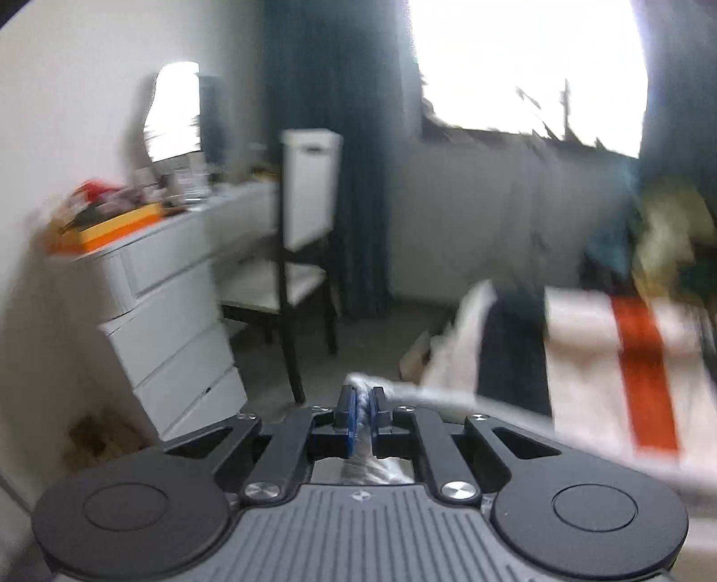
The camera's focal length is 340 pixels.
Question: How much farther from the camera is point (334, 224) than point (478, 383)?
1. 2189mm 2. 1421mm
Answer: 2

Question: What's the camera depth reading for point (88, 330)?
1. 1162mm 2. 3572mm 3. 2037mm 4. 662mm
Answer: 4

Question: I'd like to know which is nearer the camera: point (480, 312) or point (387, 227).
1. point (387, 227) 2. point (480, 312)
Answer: 2

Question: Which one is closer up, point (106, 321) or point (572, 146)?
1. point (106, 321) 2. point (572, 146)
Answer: 1

